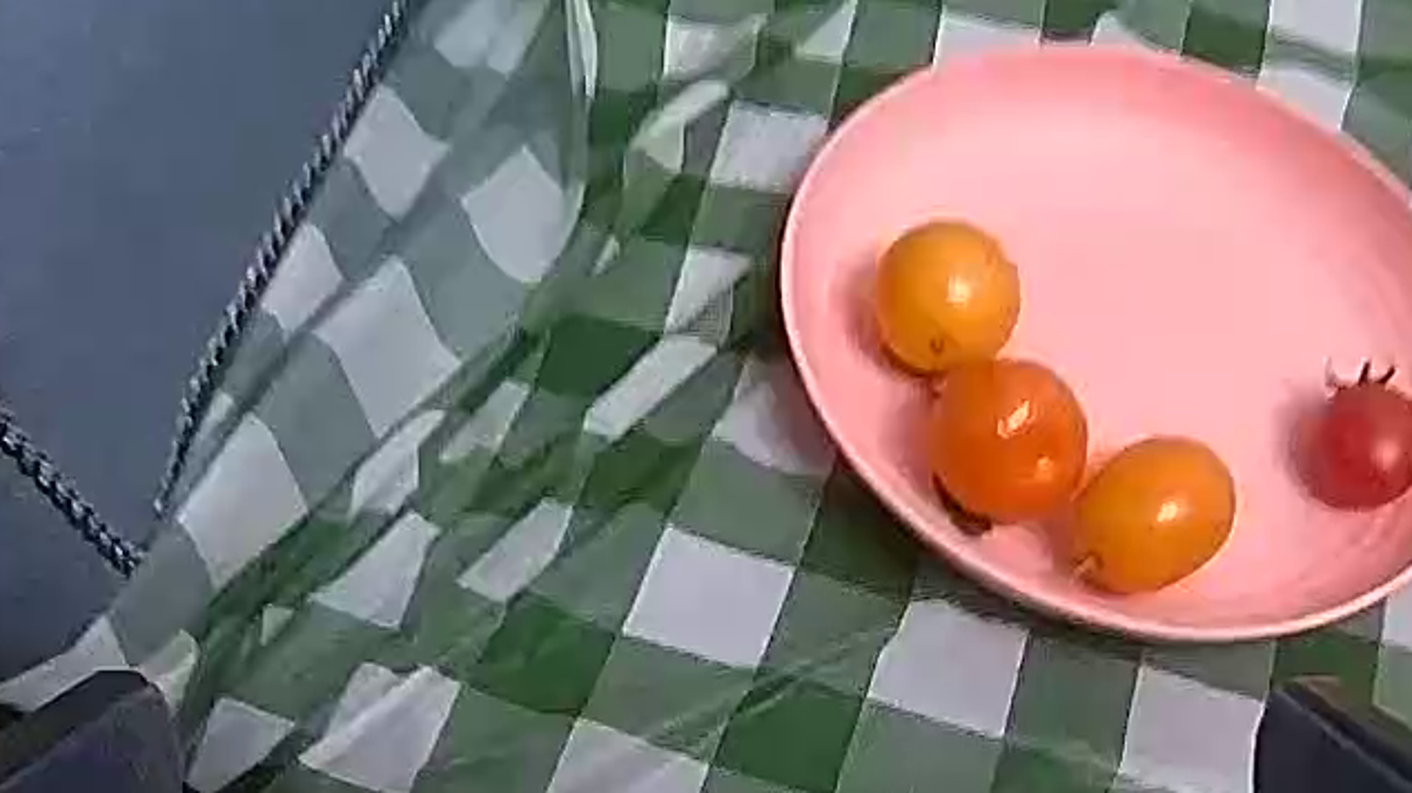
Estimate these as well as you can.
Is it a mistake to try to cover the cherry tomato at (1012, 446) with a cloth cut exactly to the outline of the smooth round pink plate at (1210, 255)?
no
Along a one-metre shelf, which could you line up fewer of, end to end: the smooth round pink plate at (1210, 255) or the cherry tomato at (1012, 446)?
the smooth round pink plate
